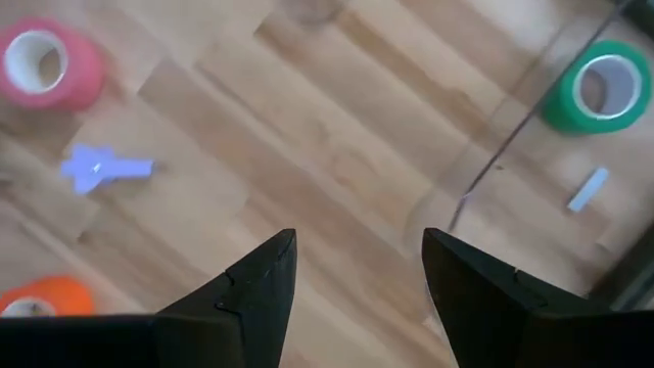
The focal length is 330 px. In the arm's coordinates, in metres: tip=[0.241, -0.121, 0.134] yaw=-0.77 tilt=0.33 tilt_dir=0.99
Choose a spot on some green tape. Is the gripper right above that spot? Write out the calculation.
Green tape: at (595, 90)
Going straight down, the gripper lands at: (359, 201)
Error right in the picture ~ 0.177 m
Error up in the picture ~ 0.086 m
Picture right, in the arm's axes = (cos(yaw), sin(yaw)) = (cos(-0.77), sin(-0.77)) = (0.718, -0.696)
Picture up, in the arm's axes = (-sin(yaw), cos(yaw)) = (0.696, 0.718)
Move = error right * picture right + error up * picture up = 0.177 * (0.718, -0.696) + 0.086 * (0.696, 0.718) = (0.187, -0.061) m
New position = tip + move = (0.241, -0.121) + (0.187, -0.061) = (0.428, -0.182) m
Distance to move = sqrt(0.187**2 + (-0.061)**2) = 0.197 m
Lined up (within 0.02 m)? 0.197 >= 0.02, so no
